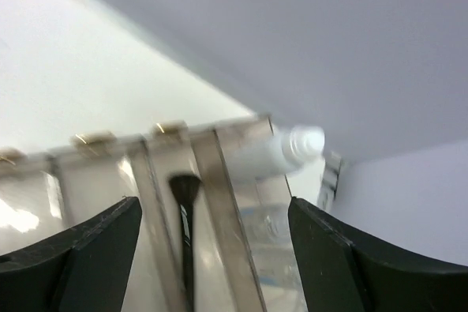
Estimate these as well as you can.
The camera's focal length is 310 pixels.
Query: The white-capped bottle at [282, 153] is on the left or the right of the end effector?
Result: I'd say right.
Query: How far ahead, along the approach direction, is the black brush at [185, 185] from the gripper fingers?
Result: About 14.8 cm.
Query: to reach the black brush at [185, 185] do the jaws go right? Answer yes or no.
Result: No.
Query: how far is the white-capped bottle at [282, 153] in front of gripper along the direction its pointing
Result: Close to 12.3 cm.
